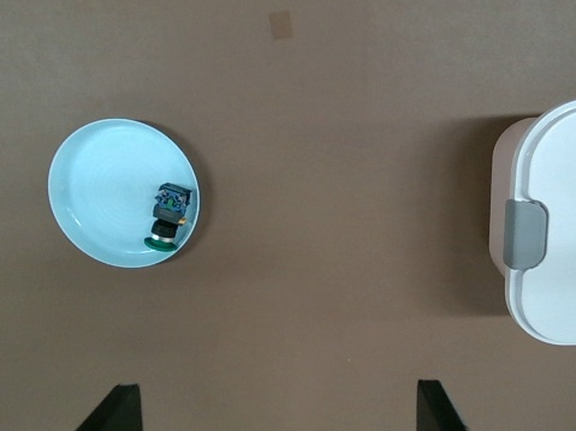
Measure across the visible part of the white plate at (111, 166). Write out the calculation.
Actual size: about 18.5 cm
Edge pixels: (73, 243), (174, 142)
Apparent size = sqrt((174 - 73)^2 + (243 - 142)^2) = 143 px
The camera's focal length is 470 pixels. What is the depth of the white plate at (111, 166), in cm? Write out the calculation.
Distance from the camera = focal length * actual size / apparent size = 470 * 18.5 / 143 = 60.8 cm
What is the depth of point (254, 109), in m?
0.55
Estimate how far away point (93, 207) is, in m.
0.59
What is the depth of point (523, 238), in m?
0.42
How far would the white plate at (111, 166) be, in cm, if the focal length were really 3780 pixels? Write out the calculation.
Distance from the camera = focal length * actual size / apparent size = 3780 * 18.5 / 143 = 489.0 cm
